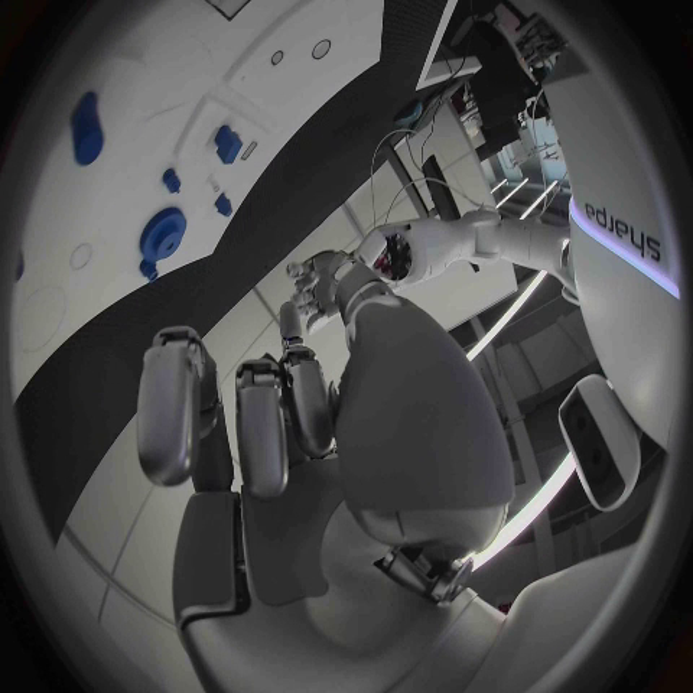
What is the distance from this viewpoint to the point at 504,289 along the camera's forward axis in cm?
127.0

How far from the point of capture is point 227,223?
29.5 centimetres

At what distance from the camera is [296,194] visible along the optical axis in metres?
0.477

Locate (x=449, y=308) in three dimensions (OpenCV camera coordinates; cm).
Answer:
(90.8, -25.4, 148.1)

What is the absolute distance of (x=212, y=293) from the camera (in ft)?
1.775

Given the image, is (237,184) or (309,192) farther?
(309,192)

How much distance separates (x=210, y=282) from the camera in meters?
0.450

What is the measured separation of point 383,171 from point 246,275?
3.483 feet

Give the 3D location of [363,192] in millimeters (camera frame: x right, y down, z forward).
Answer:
(152, -868, 1212)

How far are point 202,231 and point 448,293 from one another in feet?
5.310

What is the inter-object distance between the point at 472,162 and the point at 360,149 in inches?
40.81

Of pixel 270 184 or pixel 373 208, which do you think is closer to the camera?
pixel 270 184

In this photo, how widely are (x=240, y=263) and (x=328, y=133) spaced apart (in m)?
0.420

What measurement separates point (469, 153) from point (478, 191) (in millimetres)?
223

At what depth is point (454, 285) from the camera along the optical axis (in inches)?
54.20

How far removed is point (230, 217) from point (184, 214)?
124mm

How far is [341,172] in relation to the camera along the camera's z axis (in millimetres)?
598

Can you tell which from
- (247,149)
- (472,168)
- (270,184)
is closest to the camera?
(247,149)

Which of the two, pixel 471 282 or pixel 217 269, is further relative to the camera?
pixel 471 282

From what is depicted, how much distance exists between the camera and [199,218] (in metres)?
0.215

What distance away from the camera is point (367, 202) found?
48.92 inches

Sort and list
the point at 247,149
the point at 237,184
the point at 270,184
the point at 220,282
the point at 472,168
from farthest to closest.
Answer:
the point at 472,168, the point at 220,282, the point at 270,184, the point at 237,184, the point at 247,149

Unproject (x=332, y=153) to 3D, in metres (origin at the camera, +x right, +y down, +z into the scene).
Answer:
(-0.022, -0.394, 0.405)
